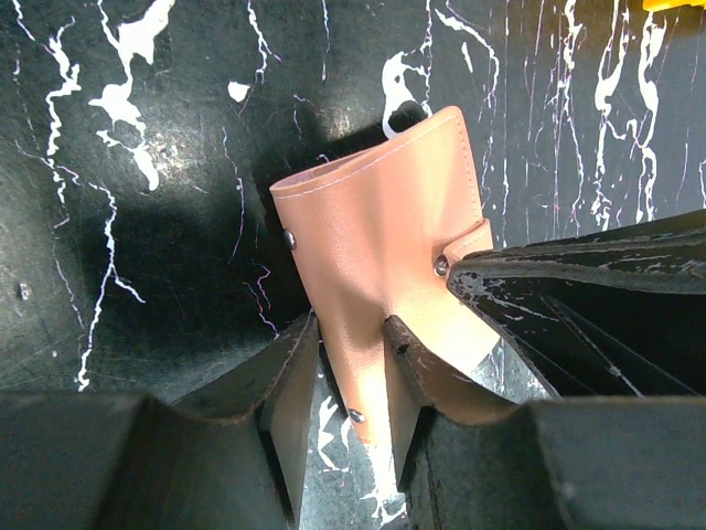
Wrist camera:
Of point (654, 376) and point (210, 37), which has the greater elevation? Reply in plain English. Point (654, 376) is higher.
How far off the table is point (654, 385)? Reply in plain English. Its height is 9.1 cm.
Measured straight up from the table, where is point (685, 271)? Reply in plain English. Its height is 9.5 cm.
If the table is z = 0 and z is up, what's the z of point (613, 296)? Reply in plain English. Its height is 8.0 cm.
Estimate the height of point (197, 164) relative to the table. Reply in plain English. Its height is 0.0 cm.
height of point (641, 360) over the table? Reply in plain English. Its height is 8.7 cm.
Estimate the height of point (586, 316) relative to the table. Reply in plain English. Its height is 7.3 cm.
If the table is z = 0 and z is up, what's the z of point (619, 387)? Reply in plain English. Its height is 8.5 cm.
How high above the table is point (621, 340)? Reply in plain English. It's 8.2 cm up.
